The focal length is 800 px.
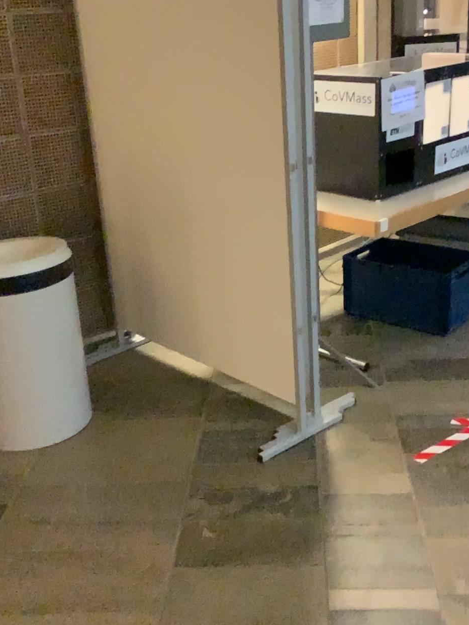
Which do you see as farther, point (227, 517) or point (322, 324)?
point (322, 324)

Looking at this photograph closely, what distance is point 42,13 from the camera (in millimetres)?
3394

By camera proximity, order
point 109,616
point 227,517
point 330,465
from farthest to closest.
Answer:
1. point 330,465
2. point 227,517
3. point 109,616

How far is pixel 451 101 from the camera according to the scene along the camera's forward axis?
143 inches

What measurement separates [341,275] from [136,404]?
1.25m

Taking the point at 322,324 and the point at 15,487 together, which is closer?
the point at 15,487

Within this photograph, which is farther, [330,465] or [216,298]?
[216,298]

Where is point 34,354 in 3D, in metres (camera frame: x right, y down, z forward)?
(-0.74, 0.16, 3.01)

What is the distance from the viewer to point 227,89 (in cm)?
279

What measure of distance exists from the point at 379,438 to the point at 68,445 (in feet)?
3.88

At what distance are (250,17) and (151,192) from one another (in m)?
0.94

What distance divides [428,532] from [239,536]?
59 centimetres

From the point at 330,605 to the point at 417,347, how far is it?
1727 millimetres

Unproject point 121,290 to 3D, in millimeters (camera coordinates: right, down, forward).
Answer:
(-535, -105, 3833)

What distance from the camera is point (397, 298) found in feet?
12.8

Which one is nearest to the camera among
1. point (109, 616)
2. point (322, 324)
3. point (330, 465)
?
point (109, 616)

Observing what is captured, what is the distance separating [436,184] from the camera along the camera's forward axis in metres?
3.55

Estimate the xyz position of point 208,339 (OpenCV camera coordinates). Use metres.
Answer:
(-0.11, 0.11, 3.35)

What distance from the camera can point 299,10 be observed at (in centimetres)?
255

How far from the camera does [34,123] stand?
350 centimetres

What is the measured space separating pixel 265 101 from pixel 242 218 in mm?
463

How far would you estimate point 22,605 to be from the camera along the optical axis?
2.34 meters

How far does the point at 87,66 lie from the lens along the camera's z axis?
3.42m
